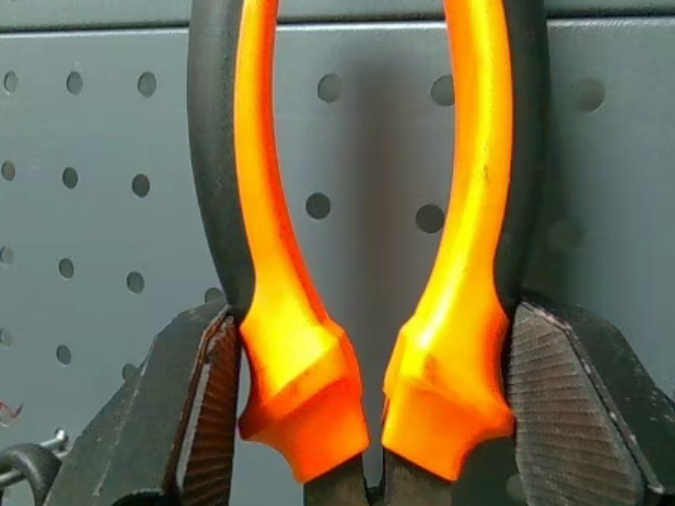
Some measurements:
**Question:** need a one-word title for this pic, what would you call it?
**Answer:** Pliers

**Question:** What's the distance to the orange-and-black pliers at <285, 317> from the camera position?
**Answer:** About 0.084 m

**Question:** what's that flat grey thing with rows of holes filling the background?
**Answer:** It's a grey pegboard-style panel.

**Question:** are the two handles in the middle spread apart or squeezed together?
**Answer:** spread apart

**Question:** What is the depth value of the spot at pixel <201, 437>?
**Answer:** About 0.067 m

